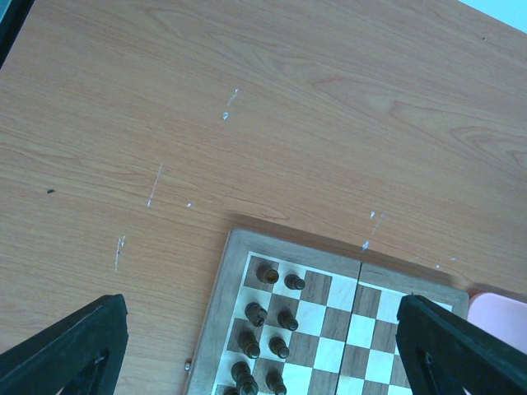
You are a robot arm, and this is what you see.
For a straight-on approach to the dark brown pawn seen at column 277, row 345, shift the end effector 1.4 cm to the right and 17.9 cm down.
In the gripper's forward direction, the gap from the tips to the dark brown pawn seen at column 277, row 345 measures 14.3 cm.
